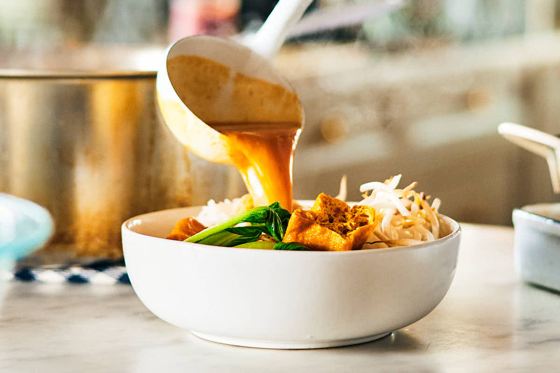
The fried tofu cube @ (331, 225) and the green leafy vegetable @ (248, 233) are 4.8 centimetres apart.
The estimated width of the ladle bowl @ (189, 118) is 9.9 centimetres.
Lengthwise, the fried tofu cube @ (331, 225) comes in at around 4.8 centimetres.
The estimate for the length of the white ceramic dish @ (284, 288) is 16.1 centimetres.
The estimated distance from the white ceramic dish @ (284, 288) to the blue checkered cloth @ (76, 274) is 21.9 centimetres.
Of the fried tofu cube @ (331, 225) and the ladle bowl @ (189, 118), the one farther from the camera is the ladle bowl.
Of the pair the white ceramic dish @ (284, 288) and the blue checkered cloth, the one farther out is the blue checkered cloth.
